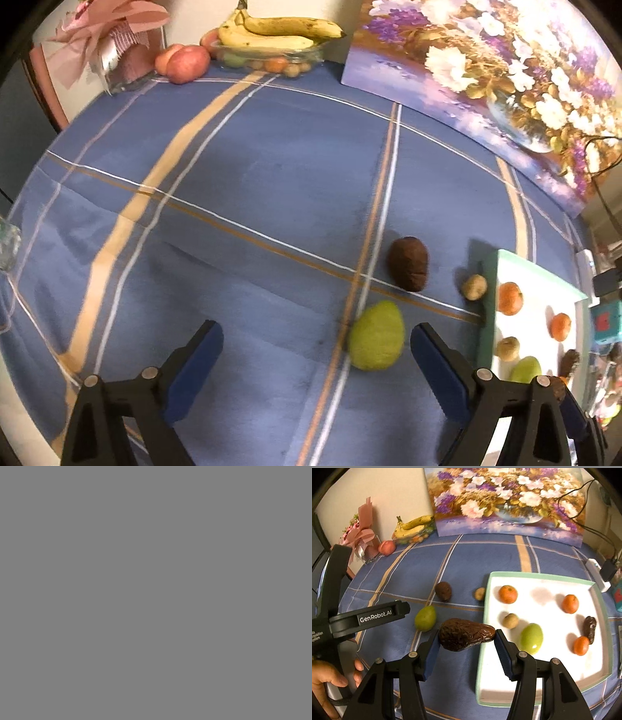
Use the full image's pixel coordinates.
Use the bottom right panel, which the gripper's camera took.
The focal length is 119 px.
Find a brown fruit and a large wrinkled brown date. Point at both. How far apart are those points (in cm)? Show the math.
Brown fruit: at (444, 591), depth ≈ 23.1 cm
Large wrinkled brown date: at (466, 635), depth ≈ 10.5 cm
Offset in the image plane ≈ 6.7 cm
Depth offset = 23.1 − 10.5 = 12.6 cm
Straight-line distance = √(offset in the image plane² + depth offset²) = √(6.7² + 12.6²) = 14.3 cm
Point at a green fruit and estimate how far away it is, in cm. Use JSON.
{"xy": [425, 618], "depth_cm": 19.8}
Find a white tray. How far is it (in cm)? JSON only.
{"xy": [540, 580], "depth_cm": 21.4}
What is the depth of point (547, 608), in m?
0.191
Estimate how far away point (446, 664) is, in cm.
17.7
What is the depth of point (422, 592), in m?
0.271
